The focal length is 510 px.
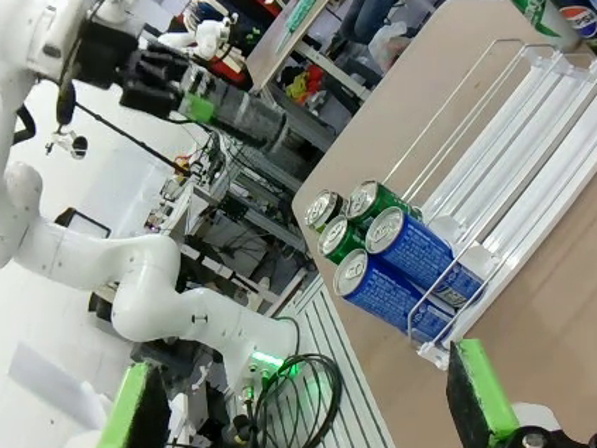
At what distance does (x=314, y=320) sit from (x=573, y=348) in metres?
0.733

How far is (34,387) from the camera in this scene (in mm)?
921

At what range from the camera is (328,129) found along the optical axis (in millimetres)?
3065

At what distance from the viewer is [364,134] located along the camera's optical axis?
101.2 cm

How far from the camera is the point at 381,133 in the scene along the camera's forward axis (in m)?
0.949

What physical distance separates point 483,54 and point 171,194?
2.330m

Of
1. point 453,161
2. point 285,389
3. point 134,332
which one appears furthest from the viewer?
point 285,389

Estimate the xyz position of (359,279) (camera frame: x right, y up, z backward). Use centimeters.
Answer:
(5.7, -5.2, -48.0)

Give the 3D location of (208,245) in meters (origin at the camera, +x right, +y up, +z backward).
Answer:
(-0.586, -0.136, -3.292)

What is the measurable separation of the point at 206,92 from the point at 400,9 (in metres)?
2.773

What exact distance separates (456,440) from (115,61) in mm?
531

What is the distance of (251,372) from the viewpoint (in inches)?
41.36

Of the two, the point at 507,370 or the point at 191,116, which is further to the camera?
the point at 191,116

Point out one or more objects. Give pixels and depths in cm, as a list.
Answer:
- rack (541,144): 55.0 cm

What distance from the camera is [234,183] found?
9.704 ft

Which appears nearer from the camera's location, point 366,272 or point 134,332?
point 366,272

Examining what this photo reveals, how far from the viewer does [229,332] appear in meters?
1.021

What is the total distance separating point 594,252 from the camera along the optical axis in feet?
1.389
